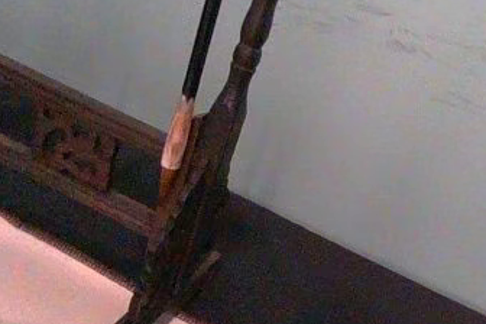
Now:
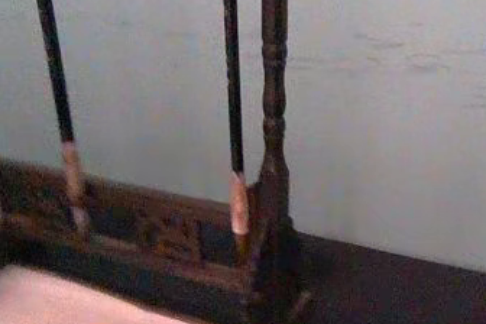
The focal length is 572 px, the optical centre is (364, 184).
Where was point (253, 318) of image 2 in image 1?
[158, 270]
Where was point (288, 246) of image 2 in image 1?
[215, 197]
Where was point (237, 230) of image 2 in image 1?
[167, 164]
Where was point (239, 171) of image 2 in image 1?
[190, 96]
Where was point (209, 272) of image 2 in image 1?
[112, 203]
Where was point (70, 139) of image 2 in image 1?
out of view
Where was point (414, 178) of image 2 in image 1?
[357, 159]
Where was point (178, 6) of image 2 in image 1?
out of view
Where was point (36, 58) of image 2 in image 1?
out of view
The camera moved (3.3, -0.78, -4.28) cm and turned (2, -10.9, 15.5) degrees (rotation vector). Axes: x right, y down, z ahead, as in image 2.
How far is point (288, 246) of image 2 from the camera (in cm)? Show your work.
In image 1: (215, 197)
Lens distortion: small
Without the rotation = (215, 197) rotated by (-2, 10.9, -15.5) degrees = (337, 240)
Disparity in x = 337 − 288 = 49 px
Pixels from centre = 337 − 364 = -27 px
Depth = (focal length × move right − pixels from centre × move ahead) ÷ disparity = (572 × 3.3 − (-27) × (-4.28)) ÷ 49 = (1887.6 − 115.56) ÷ 49 = 1772.04 ÷ 49 = 36.2 cm
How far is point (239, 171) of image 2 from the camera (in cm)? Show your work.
In image 1: (190, 96)
Lens distortion: small
Without the rotation = (190, 96) rotated by (-2, 10.9, -15.5) degrees = (289, 152)
Disparity in x = 289 − 239 = 50 px
Pixels from centre = 289 − 364 = -75 px
Depth = (focal length × move right − pixels from centre × move ahead) ÷ disparity = (572 × 3.3 − (-75) × (-4.28)) ÷ 50 = (1887.6 − 321) ÷ 50 = 1566.6 ÷ 50 = 31.3 cm
